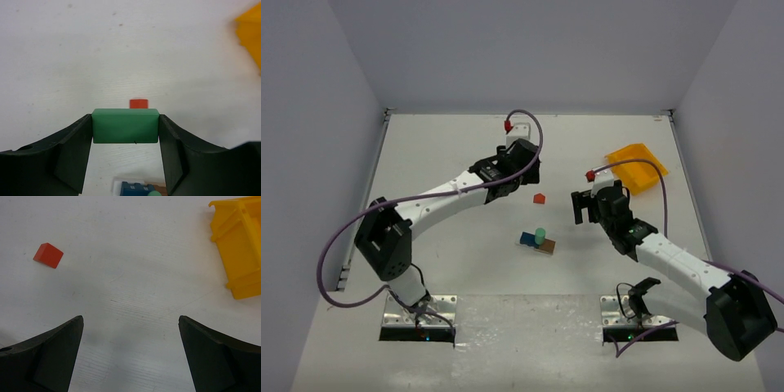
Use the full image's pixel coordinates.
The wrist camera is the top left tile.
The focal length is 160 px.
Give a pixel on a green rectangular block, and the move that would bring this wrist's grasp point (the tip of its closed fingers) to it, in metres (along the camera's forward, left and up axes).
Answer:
(124,125), offset (-0.006, -0.001, 0.001)

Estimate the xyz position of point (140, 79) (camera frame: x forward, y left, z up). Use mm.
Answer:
(334, -15, 41)

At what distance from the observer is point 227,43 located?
0.37 meters

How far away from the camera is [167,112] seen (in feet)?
1.14

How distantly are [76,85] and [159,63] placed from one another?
0.18 metres

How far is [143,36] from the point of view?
335 millimetres

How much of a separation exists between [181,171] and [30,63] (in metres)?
0.33

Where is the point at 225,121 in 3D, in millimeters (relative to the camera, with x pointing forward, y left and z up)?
(362, -213, -50)

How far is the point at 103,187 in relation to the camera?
0.31 m

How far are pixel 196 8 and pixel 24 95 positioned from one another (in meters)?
0.40

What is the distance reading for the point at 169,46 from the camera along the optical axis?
0.34 meters

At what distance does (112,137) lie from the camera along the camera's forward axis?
14.5cm

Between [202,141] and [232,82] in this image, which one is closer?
[202,141]

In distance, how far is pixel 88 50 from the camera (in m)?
0.32

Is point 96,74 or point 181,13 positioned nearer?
point 96,74

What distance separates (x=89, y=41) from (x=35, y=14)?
0.12 meters

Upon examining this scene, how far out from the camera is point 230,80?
370 millimetres
